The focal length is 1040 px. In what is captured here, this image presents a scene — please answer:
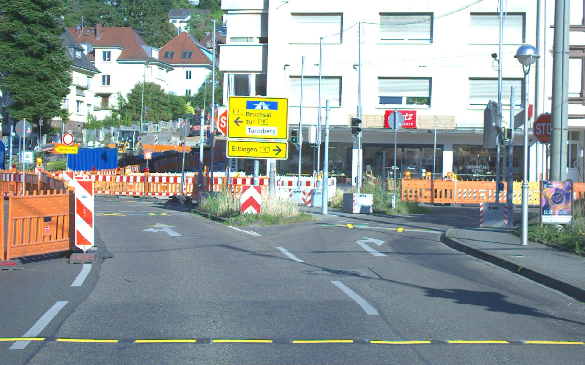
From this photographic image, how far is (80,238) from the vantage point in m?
16.8

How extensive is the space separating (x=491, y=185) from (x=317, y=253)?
24.5m

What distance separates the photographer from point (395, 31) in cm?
4896

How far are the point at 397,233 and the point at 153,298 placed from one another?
13.1 meters

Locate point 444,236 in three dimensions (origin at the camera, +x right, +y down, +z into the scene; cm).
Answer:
(348, 130, 2362)

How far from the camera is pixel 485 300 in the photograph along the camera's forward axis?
12118 mm

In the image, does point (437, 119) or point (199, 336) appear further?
point (437, 119)

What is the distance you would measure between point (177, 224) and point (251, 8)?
26.3 meters

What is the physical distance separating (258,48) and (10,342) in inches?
1669

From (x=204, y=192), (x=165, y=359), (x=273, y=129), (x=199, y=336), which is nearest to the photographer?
(x=165, y=359)

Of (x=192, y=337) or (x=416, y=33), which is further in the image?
(x=416, y=33)

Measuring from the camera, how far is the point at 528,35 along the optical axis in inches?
1881

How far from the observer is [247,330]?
9695 mm

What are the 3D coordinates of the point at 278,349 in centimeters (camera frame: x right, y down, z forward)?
(-10, 142, 876)

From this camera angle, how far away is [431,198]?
42.2m

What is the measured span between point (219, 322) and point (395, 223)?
18263 millimetres

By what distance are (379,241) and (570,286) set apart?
26.3 feet

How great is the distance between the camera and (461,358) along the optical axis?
8.36m

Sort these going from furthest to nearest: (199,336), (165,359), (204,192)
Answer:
(204,192) > (199,336) > (165,359)

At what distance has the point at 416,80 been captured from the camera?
160ft

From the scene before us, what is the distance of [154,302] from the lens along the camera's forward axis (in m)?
11.5

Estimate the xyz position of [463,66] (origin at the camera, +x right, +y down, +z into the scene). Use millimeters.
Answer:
(7977, -5135, 48133)

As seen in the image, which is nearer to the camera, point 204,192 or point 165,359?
point 165,359
